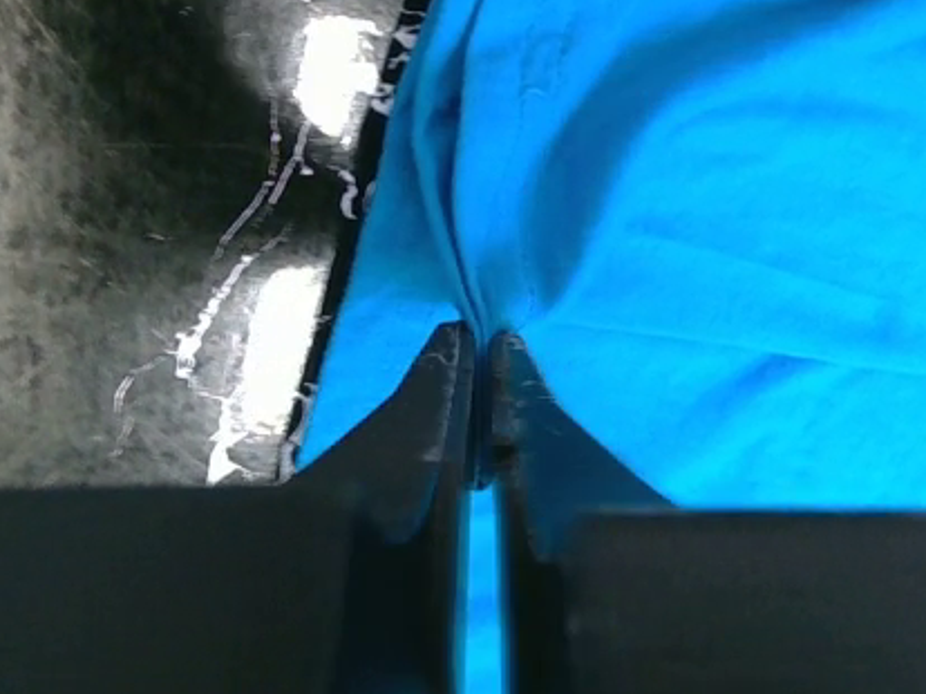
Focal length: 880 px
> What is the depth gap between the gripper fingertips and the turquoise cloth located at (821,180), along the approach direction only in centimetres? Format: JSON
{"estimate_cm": 6}
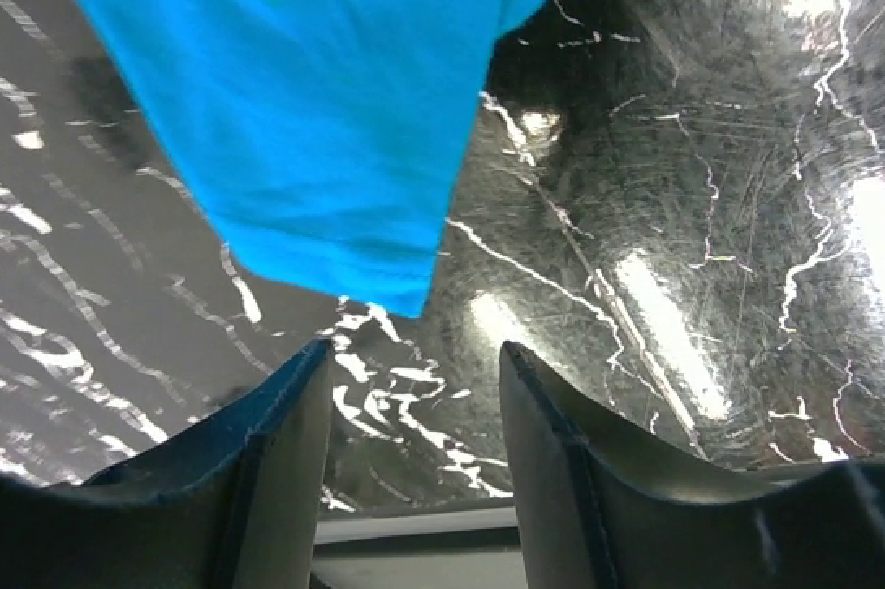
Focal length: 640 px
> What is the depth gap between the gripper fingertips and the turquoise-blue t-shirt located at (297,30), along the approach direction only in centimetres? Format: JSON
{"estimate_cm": 3}
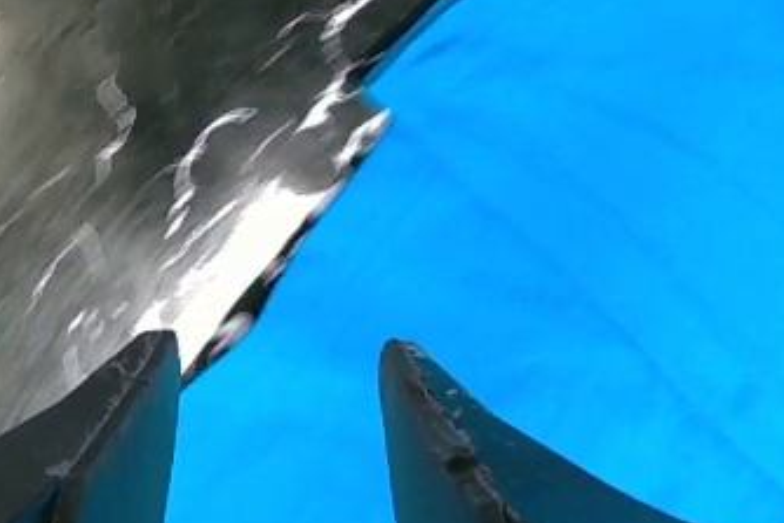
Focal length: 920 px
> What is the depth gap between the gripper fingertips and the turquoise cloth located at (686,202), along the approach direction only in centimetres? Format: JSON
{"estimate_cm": 11}
